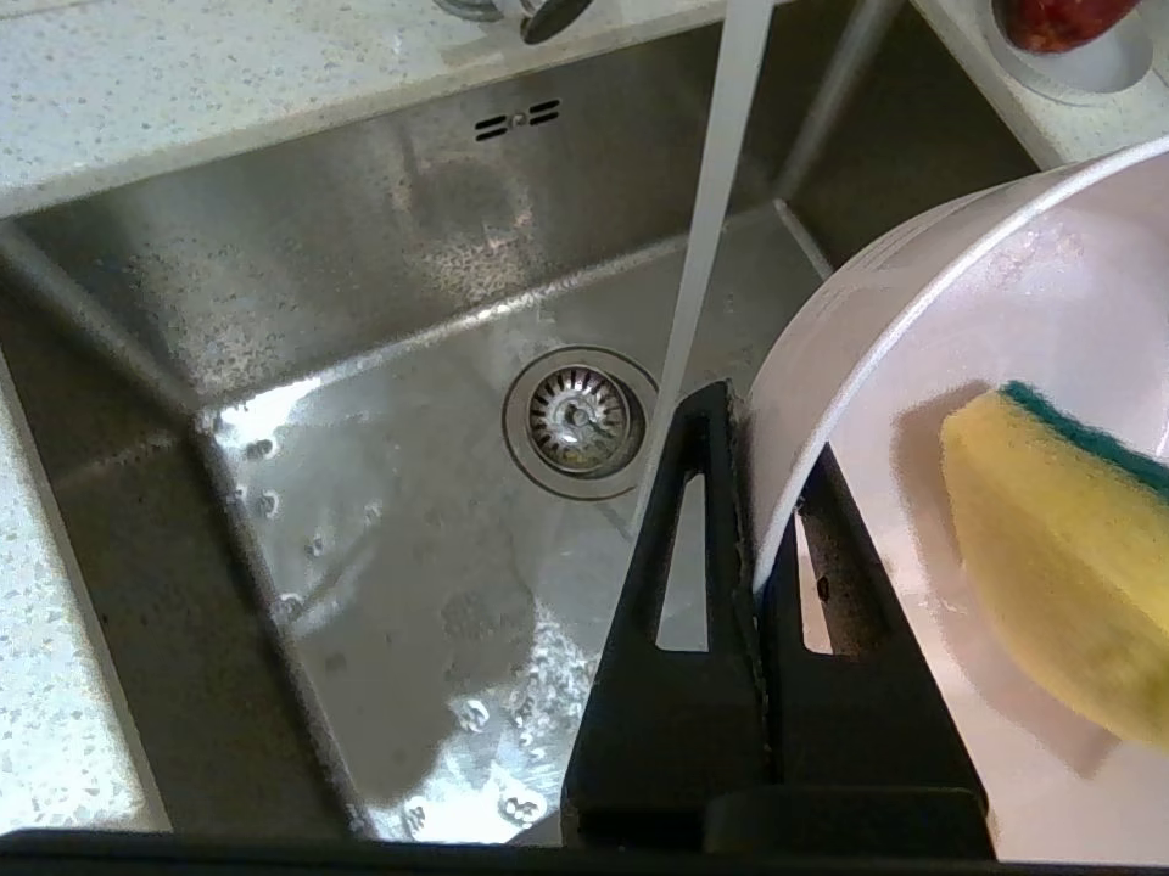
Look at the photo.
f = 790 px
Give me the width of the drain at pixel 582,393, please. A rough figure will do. 0.10 metres
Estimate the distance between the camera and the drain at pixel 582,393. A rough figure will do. 0.57 metres
